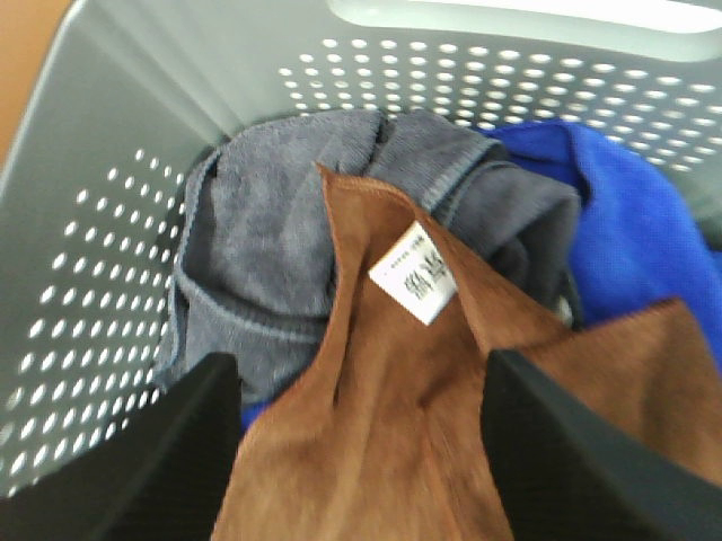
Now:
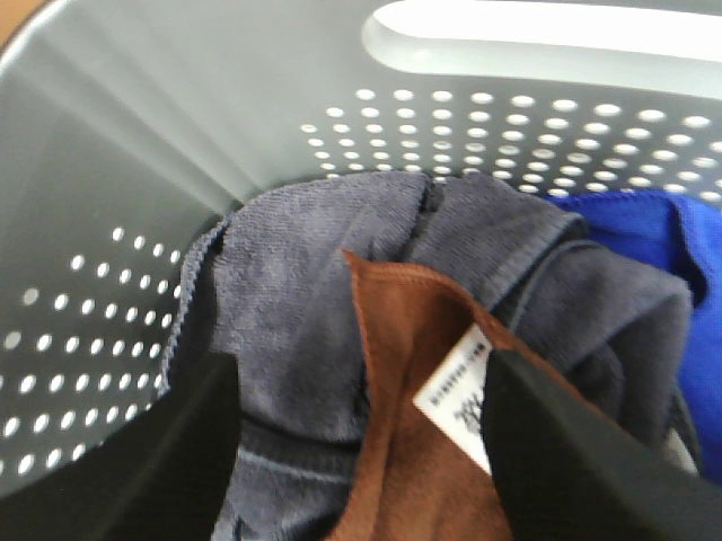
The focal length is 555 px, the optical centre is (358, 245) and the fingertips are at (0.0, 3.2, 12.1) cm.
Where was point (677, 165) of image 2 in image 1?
[567, 98]
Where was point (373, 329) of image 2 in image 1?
[339, 224]
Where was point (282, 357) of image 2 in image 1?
[269, 256]
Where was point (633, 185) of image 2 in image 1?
[540, 117]
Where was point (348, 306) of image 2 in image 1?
[320, 214]
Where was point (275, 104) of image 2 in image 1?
[258, 51]
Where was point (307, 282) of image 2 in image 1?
[287, 198]
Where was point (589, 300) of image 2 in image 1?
[504, 205]
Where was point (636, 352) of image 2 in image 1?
[538, 242]
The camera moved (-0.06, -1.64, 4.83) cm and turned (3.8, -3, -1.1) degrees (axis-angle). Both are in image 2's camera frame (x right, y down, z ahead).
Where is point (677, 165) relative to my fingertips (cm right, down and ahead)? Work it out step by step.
In image 1: (567, 98)
Lens distortion: small
Corrected for the turn = (567, 98) rotated by (-3.8, 3, 1.1) degrees = (600, 138)
Disparity in x = 600 - 677 = -77 px
Pixels from centre = 600 - 358 = 242 px
Depth = (focal length · move right - pixels from centre · move ahead) / disparity = (555 · (-0.06) - 242 · 4.83) / (-77) = (-33.3 - 1168.86) / (-77) = -1202.16 / (-77) = 15.6 cm
Right of the camera ≈ 8.8 cm
Down from the camera ≈ -2.2 cm
From the fingertips = (right, down, depth) - fingertips = (8.8, -2.2, 15.6) - (0.0, 3.2, 12.1) = (8.8, -5.4, 3.5) cm
Between the fingers? no
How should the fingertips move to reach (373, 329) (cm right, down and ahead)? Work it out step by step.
In image 1: (339, 224)
Lens distortion: small
Corrected for the turn = (339, 224) rotated by (-3.8, 3, 1.1) degrees = (368, 261)
Disparity in y = 261 - 329 = -68 px
Pixels from centre = 261 - 245 = 16 px
Depth = (focal length · move down - pixels from centre · move ahead) / disparity = (555 · (-1.64) - 16 · 4.83) / (-68) = (-910.2 - 77.28) / (-68) = -987.48 / (-68) = 14.5 cm
Right of the camera = (x - centre x) · depth / focal length = (373 - 358) · 14.5 / 555 = 0.4 cm
Down from the camera = (y - centre y) · depth / focal length = (329 - 245) · 14.5 / 555 = 2.2 cm
From the fingertips = (right, down, depth) - fingertips = (0.4, 2.2, 14.5) - (0.0, 3.2, 12.1) = (0.4, -1.0, 2.4) cm
Between the fingers? no
